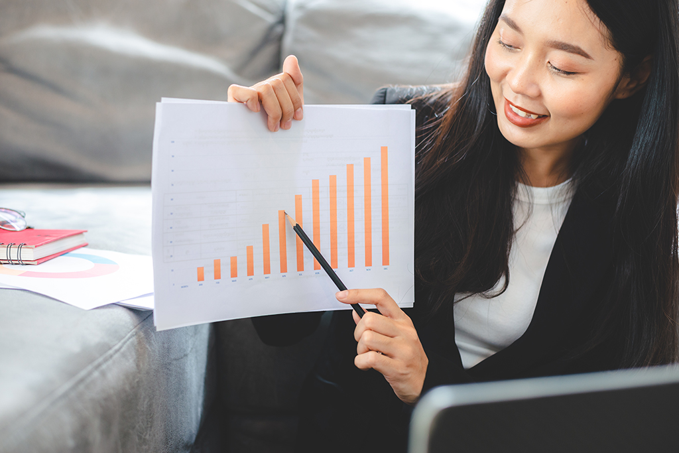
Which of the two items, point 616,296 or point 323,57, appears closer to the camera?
point 616,296

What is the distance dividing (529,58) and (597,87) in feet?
0.36

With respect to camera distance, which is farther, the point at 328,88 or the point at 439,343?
the point at 328,88

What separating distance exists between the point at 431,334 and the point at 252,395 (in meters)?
0.38

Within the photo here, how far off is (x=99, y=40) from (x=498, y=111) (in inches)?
40.6

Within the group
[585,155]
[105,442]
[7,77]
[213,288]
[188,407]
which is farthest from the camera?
[7,77]

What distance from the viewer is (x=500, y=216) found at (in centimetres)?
79

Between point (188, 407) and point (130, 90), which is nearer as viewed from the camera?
point (188, 407)

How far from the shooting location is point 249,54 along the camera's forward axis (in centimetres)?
126

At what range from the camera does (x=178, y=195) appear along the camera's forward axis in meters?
0.51

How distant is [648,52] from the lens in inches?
27.1

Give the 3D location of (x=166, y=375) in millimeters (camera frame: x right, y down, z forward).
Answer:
(-226, 194, 592)

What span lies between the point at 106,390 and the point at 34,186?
98 centimetres

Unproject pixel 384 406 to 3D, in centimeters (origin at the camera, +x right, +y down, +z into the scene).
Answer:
(7, 28, 70)

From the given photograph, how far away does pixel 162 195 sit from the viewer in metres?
0.50

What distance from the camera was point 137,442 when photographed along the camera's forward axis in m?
0.51

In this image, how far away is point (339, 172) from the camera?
0.58m

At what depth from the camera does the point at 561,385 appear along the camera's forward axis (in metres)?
0.23

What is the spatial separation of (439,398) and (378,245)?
39 centimetres

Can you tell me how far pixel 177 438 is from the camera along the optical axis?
62cm

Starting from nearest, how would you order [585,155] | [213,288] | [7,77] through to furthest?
[213,288] < [585,155] < [7,77]

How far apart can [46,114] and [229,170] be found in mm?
941

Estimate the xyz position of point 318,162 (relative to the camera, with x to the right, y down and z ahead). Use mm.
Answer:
(-26, -81, 569)
